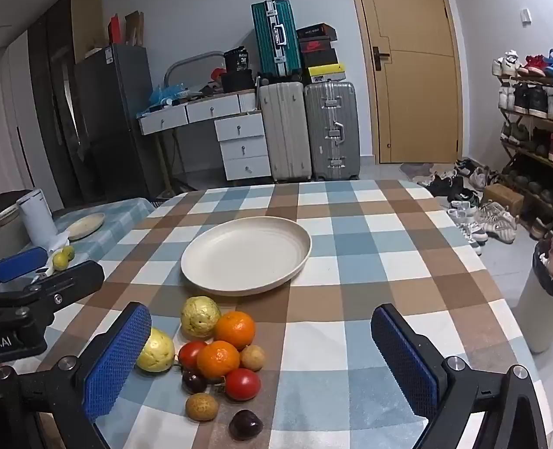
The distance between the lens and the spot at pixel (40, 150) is two hundred twenty-one centimetres.
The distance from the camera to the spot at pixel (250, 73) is one hundred seventy-nine centimetres.
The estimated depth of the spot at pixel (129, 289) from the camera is thirty-eight centimetres.
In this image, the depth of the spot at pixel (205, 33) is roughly one hundred ninety-eight centimetres.
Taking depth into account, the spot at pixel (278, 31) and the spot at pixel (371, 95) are one hundred seven centimetres apart.
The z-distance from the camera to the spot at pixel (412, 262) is thirty-six centimetres.
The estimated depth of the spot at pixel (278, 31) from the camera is one hundred fifty-six centimetres.
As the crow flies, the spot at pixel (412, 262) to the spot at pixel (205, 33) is two hundred sixty-one centimetres.
